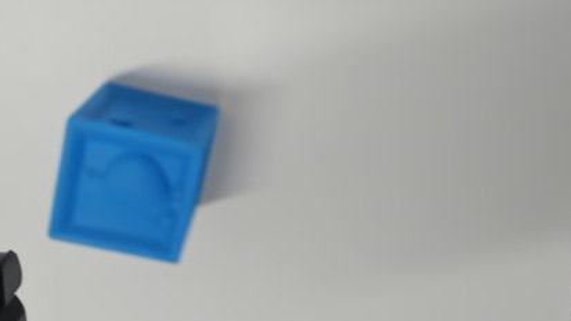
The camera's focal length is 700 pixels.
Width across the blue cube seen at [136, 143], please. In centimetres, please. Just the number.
5.4
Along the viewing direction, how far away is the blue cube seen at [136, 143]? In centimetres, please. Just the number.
26.8
